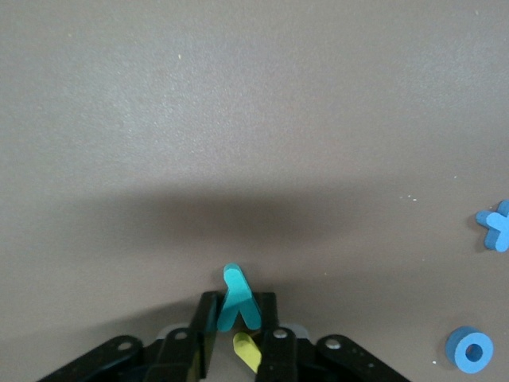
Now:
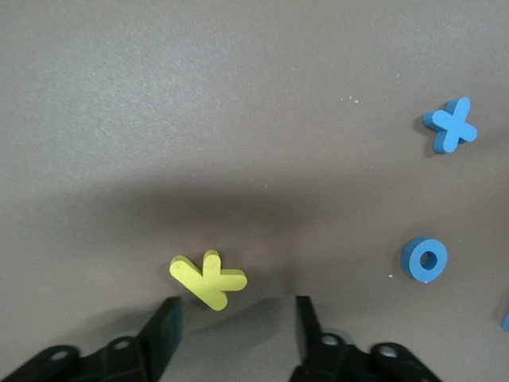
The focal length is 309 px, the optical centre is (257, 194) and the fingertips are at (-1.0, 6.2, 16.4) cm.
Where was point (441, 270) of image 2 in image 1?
[486, 363]
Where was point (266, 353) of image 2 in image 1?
out of view
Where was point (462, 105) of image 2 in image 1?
out of view
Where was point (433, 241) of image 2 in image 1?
[480, 334]
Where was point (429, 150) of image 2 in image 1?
[480, 246]
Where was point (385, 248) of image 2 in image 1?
[430, 335]
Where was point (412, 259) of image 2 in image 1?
[457, 349]
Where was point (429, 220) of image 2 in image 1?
[476, 311]
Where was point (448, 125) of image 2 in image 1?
[502, 227]
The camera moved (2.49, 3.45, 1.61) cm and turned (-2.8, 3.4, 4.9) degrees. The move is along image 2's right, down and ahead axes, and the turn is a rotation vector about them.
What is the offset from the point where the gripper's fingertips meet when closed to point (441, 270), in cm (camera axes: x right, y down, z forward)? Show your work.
Match in image 1: (486, 363)
Lens distortion: small
Corrected for the turn = (486, 363) rotated by (2.8, -3.4, -4.9) degrees = (466, 320)
Disparity in y = 320 − 270 = 50 px
Pixels from centre = 320 − 194 = 126 px
Depth = (focal length × move down − pixels from centre × move ahead) / disparity = (309 × 3.45 − 126 × 1.61) / 50 = (1066.05 − 202.86) / 50 = 863.19 / 50 = 17.3 cm
Right of the camera ≈ 10.5 cm
Down from the camera ≈ 4.3 cm
Offset = (right, down, depth) − fingertips = (10.5, 4.3, 17.3) − (-1.0, 6.2, 16.4) = (11.5, -1.9, 0.9) cm
Is that point where the fingertips would close? no
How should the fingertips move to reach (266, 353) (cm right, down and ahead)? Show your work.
Match in image 1: out of view, so can't triangulate
Estimated depth ≈ 16.3 cm
Right of the camera = (x − centre x) × depth / focal length = (266 − 257) × 16.3 / 309 = 0.5 cm
Down from the camera = (y − centre y) × depth / focal length = (353 − 194) × 16.3 / 309 = 8.4 cm
Offset = (right, down, depth) − fingertips = (0.5, 8.4, 16.3) − (-1.0, 6.2, 16.4) = (1.5, 2.2, -0.1) cm
Is that point where the fingertips would close? no
